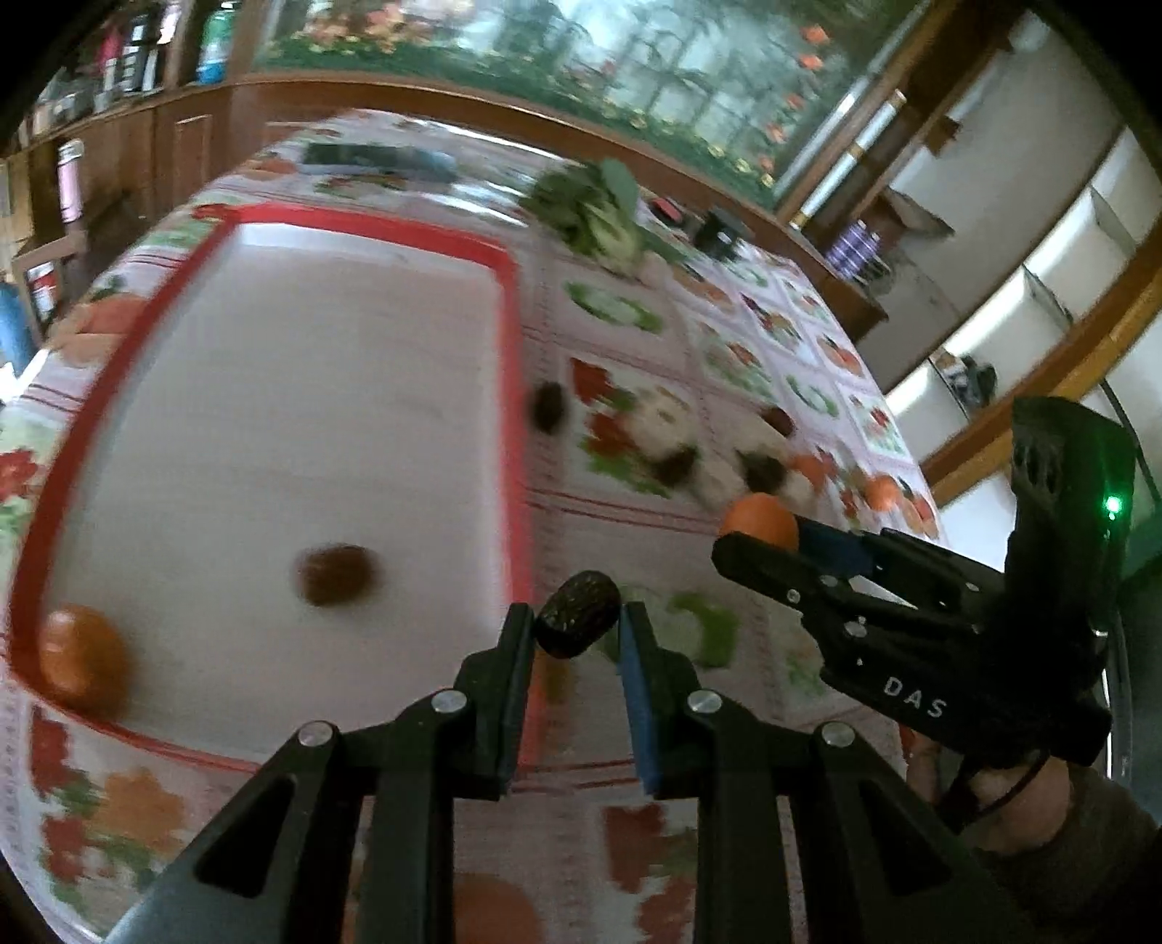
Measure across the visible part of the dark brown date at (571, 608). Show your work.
Physical size: about 1.8 cm
Edge pixels: (555, 591), (599, 640)
Size in pixels = sqrt((599 - 555)^2 + (640 - 591)^2) = 66 px
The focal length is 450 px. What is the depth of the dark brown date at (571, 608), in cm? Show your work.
Depth = focal length * physical size / size in pixels = 450 * 1.8 / 66 = 12.3 cm
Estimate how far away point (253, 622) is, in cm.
12.4
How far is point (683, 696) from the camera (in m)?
0.08
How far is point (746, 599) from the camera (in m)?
0.23
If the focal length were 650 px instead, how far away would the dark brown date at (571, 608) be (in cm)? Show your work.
Depth = focal length * physical size / size in pixels = 650 * 1.8 / 66 = 17.7 cm
